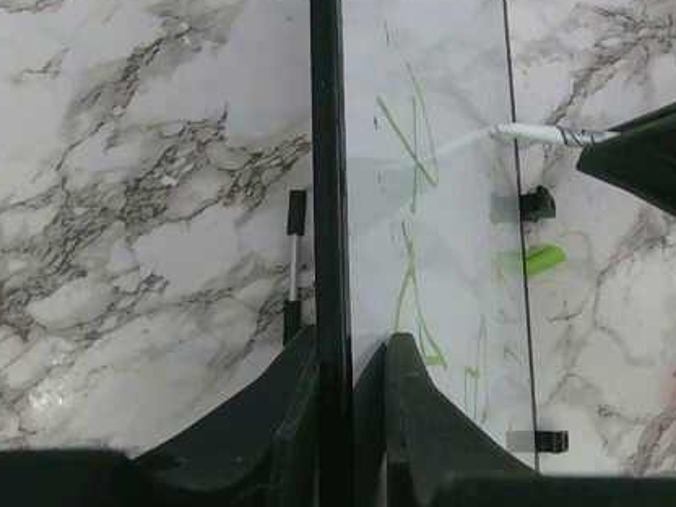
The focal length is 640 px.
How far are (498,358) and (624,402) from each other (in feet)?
0.63

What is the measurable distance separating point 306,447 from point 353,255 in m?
0.04

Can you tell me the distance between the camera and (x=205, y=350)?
0.35m

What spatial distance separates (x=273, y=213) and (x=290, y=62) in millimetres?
97

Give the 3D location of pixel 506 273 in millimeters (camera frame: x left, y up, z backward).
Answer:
(-90, -11, -335)

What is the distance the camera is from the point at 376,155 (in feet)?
0.50

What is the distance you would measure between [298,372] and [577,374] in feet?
1.16

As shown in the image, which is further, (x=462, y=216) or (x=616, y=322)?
(x=616, y=322)

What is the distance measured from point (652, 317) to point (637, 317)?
0.01 metres

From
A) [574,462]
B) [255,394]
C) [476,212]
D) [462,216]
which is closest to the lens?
[255,394]

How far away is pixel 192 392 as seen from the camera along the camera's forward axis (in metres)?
0.34

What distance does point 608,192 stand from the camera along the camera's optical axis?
45.3 cm

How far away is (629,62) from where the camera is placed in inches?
18.95

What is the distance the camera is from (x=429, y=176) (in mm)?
200

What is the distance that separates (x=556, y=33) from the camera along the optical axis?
0.47 meters

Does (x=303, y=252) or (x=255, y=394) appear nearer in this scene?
(x=255, y=394)

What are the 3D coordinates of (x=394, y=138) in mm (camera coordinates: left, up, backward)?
(-15, 30, -167)

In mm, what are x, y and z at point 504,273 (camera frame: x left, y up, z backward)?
(-87, -11, -329)

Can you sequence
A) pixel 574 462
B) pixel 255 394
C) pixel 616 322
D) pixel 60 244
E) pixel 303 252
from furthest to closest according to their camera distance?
pixel 616 322 → pixel 574 462 → pixel 303 252 → pixel 60 244 → pixel 255 394

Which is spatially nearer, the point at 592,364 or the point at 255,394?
the point at 255,394

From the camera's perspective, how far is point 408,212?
0.572ft

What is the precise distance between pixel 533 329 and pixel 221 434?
14.17 inches

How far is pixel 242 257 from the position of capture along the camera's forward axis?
36.7cm
